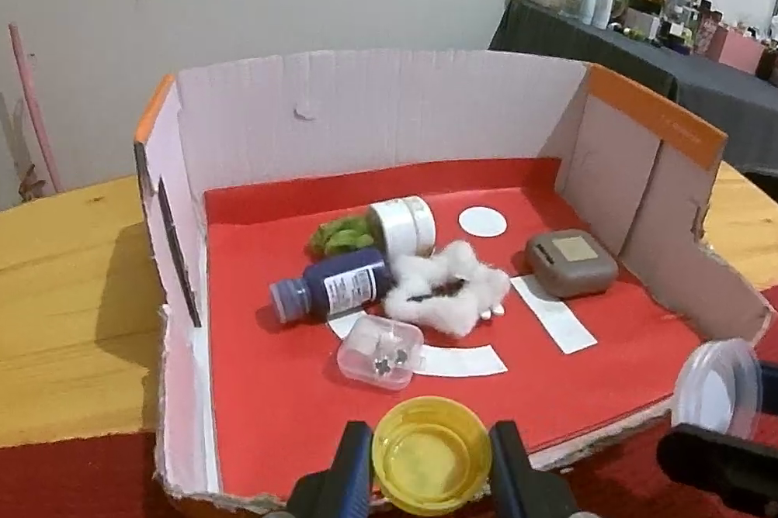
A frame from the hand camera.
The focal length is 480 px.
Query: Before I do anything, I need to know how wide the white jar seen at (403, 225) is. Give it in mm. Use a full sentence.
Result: The true width of the white jar seen at (403, 225) is 34 mm.
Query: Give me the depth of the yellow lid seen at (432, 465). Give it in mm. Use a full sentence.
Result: The z-distance from the camera to the yellow lid seen at (432, 465) is 113 mm.
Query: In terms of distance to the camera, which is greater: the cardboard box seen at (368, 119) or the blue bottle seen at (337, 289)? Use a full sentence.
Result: Comparing how far the cardboard box seen at (368, 119) and the blue bottle seen at (337, 289) are from the camera, the farther is the cardboard box.
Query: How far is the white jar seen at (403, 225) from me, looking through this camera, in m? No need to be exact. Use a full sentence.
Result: The distance from the camera to the white jar seen at (403, 225) is 0.26 m.
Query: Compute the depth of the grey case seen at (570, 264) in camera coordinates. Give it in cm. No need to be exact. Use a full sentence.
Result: The grey case seen at (570, 264) has a depth from the camera of 26 cm.
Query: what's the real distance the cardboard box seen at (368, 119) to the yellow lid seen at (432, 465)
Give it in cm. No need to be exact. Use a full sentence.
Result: The direct distance between the cardboard box seen at (368, 119) and the yellow lid seen at (432, 465) works out to 23 cm.
